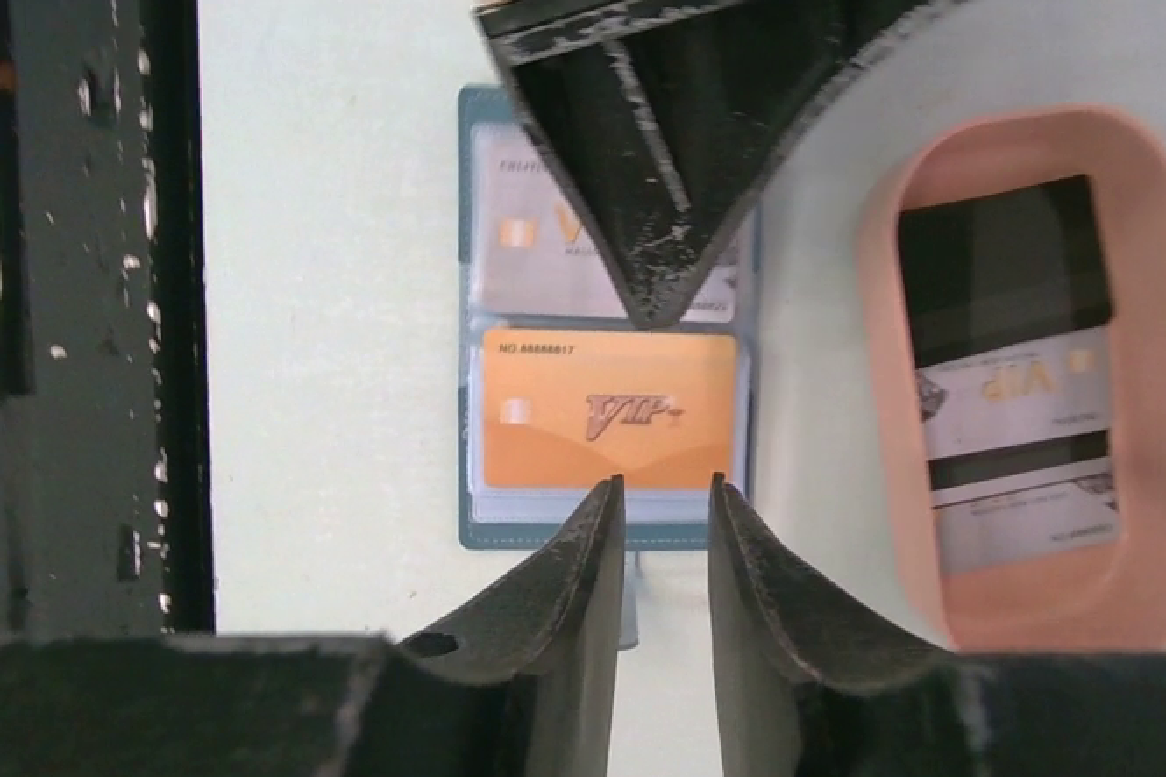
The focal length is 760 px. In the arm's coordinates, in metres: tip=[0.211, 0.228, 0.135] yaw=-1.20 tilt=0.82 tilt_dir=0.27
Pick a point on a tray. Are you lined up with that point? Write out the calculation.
Tray: at (886, 393)
Where the gripper would land if it went straight down: (631, 433)
Error right in the image ≈ 0.085 m
Error up in the image ≈ 0.014 m
Image right, in the arm's axes = (cos(yaw), sin(yaw)) = (cos(-1.20), sin(-1.20)) = (0.362, -0.932)
Image up, in the arm's axes = (-sin(yaw), cos(yaw)) = (0.932, 0.362)
Move = error right * image right + error up * image up = 0.085 * (0.362, -0.932) + 0.014 * (0.932, 0.362) = (0.044, -0.074) m
New position = tip + move = (0.211, 0.228) + (0.044, -0.074) = (0.255, 0.154) m
Length of the move = sqrt(0.044^2 + (-0.074)^2) = 0.086 m
Lined up (within 0.02 m)? 0.086 >= 0.02, so no
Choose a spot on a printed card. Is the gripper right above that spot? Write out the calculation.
Printed card: at (1010, 399)
Where the gripper would land if it went straight down: (631, 433)
Error right in the image ≈ 0.139 m
Error up in the image ≈ 0.010 m
Image right, in the arm's axes = (cos(yaw), sin(yaw)) = (cos(-1.20), sin(-1.20)) = (0.362, -0.932)
Image up, in the arm's axes = (-sin(yaw), cos(yaw)) = (0.932, 0.362)
Move = error right * image right + error up * image up = 0.139 * (0.362, -0.932) + 0.010 * (0.932, 0.362) = (0.060, -0.126) m
New position = tip + move = (0.211, 0.228) + (0.060, -0.126) = (0.271, 0.102) m
Length of the move = sqrt(0.060^2 + (-0.126)^2) = 0.140 m
Lined up (within 0.02 m)? 0.140 >= 0.02, so no
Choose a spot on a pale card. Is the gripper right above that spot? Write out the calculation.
Pale card: at (521, 235)
Where the gripper would land if it went straight down: (631, 433)
Error right in the image ≈ -0.037 m
Error up in the image ≈ 0.066 m
Image right, in the arm's axes = (cos(yaw), sin(yaw)) = (cos(-1.20), sin(-1.20)) = (0.362, -0.932)
Image up, in the arm's axes = (-sin(yaw), cos(yaw)) = (0.932, 0.362)
Move = error right * image right + error up * image up = -0.037 * (0.362, -0.932) + 0.066 * (0.932, 0.362) = (0.048, 0.058) m
New position = tip + move = (0.211, 0.228) + (0.048, 0.058) = (0.259, 0.286) m
Length of the move = sqrt(0.048^2 + 0.058^2) = 0.075 m
Lined up (within 0.02 m)? 0.075 >= 0.02, so no
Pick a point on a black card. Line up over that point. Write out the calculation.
Black card: at (998, 253)
Where the gripper would land if it went straight down: (631, 433)
Error right in the image ≈ 0.131 m
Error up in the image ≈ 0.063 m
Image right, in the arm's axes = (cos(yaw), sin(yaw)) = (cos(-1.20), sin(-1.20)) = (0.362, -0.932)
Image up, in the arm's axes = (-sin(yaw), cos(yaw)) = (0.932, 0.362)
Move = error right * image right + error up * image up = 0.131 * (0.362, -0.932) + 0.063 * (0.932, 0.362) = (0.106, -0.099) m
New position = tip + move = (0.211, 0.228) + (0.106, -0.099) = (0.317, 0.129) m
Length of the move = sqrt(0.106^2 + (-0.099)^2) = 0.145 m
Lined up to begin with (within 0.02 m)? 0.145 >= 0.02, so no
